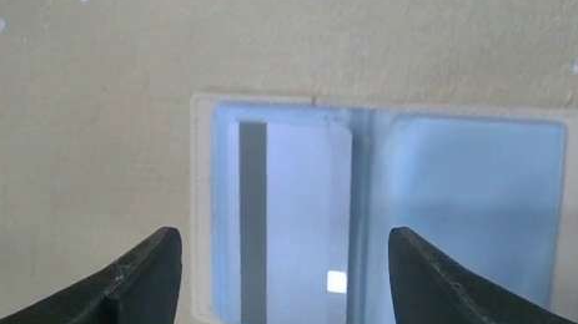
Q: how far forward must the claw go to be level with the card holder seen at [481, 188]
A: Still 0.03 metres.
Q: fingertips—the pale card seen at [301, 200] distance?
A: Close to 0.06 metres.
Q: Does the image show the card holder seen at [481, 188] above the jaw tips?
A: Yep.
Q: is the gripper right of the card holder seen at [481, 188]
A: nope
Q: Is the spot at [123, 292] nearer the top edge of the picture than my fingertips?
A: Nope.
